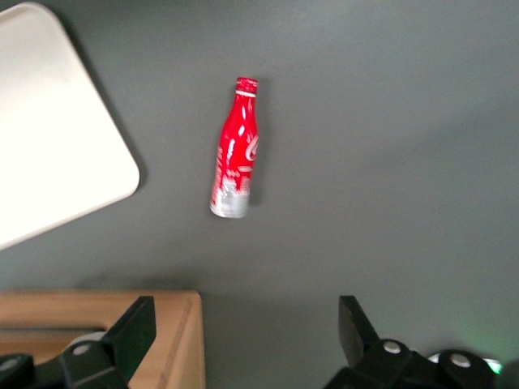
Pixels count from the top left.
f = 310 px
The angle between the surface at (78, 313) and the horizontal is 90 degrees.
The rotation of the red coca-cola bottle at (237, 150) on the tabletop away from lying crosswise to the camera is 81 degrees.
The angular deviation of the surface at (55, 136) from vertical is 89 degrees.
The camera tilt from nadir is 16 degrees.
